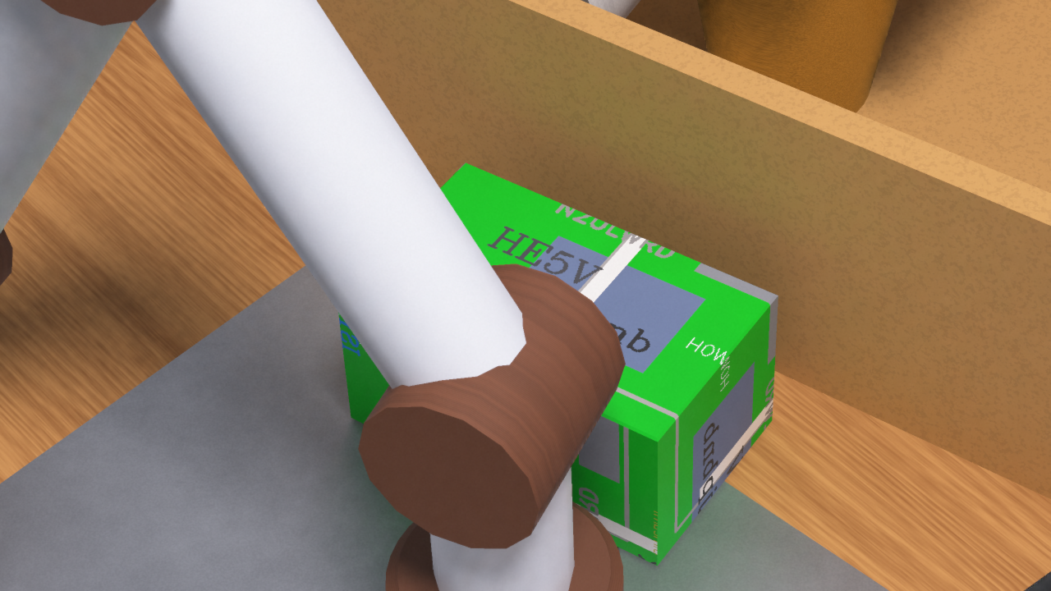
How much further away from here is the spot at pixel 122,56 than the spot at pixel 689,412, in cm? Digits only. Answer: 22.8
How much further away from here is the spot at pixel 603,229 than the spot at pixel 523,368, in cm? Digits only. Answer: 14.5
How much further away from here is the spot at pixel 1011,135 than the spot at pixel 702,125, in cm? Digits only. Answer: 13.7
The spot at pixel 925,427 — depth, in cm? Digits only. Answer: 89.8
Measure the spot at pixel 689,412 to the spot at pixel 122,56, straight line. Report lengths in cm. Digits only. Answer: 34.2
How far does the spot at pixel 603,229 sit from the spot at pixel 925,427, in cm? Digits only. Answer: 13.0
